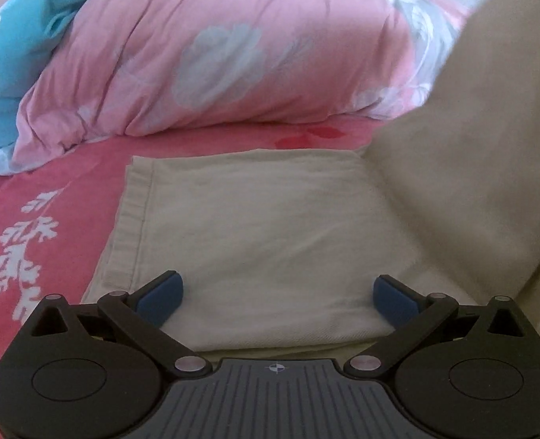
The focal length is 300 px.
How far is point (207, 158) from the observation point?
0.225m

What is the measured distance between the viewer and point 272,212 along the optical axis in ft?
0.609

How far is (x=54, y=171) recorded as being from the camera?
289mm

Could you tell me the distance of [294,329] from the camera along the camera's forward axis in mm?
127

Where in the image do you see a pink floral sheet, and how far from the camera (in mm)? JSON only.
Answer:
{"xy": [40, 201], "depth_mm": 240}

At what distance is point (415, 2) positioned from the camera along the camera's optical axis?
1.010ft

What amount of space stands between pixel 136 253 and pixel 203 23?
23.9cm

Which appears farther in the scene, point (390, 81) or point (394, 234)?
point (390, 81)

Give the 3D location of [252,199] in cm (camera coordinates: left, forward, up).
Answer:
(1.1, 19.7, 1.3)

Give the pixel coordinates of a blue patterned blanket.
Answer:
(8, 67)

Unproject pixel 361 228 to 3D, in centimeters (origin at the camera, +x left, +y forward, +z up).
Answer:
(-5.6, 17.5, -0.6)

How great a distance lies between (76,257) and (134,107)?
0.203m

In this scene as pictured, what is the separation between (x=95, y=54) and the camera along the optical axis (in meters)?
0.243

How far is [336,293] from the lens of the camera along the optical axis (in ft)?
0.466

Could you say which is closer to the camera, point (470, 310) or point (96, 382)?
point (96, 382)

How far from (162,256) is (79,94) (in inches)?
10.74

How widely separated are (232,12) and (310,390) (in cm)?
32.1

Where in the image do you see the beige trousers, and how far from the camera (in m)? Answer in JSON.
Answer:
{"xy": [261, 233], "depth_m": 0.172}

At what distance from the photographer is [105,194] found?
24.9 centimetres

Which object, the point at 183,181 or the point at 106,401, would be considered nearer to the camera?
the point at 106,401
